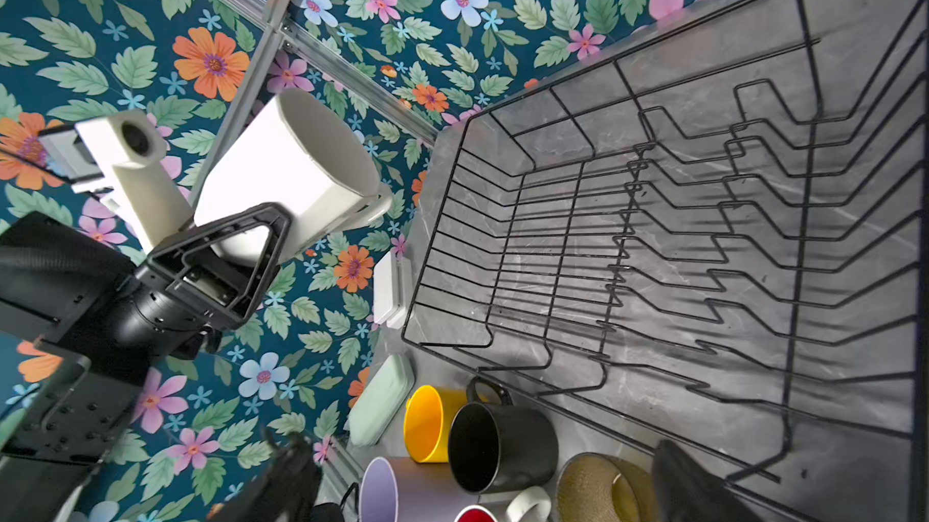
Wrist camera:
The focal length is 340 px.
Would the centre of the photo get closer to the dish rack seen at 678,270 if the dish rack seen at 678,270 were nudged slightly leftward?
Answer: Yes
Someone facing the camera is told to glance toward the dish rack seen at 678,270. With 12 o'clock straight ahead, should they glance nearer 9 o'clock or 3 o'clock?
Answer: 9 o'clock
